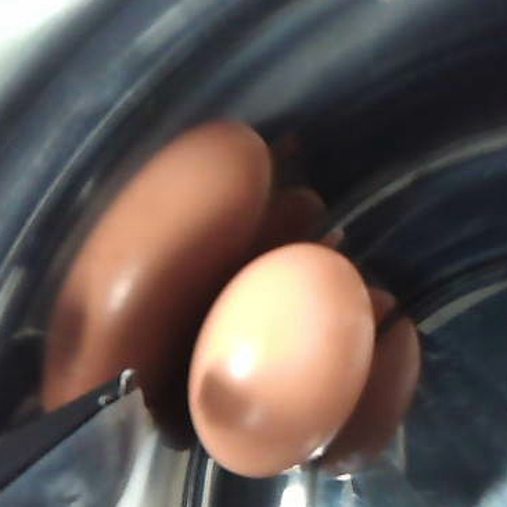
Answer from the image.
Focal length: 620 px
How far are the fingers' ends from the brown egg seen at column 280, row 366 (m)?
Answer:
Approximately 0.017 m
